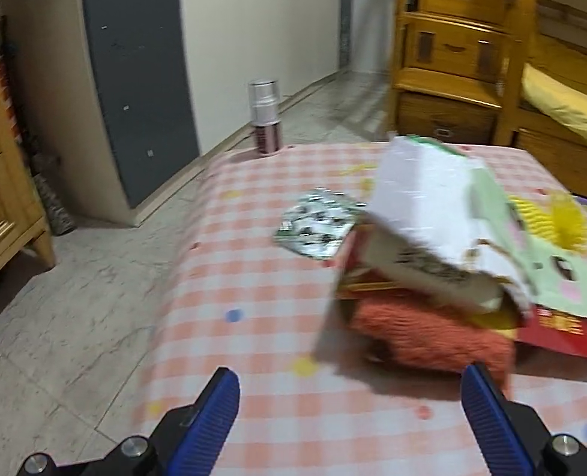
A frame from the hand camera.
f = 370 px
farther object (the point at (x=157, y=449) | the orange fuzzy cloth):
The orange fuzzy cloth.
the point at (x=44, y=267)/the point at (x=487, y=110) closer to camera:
The point at (x=44, y=267).
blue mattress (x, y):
Not found.
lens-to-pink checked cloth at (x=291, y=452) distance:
16.9 cm.
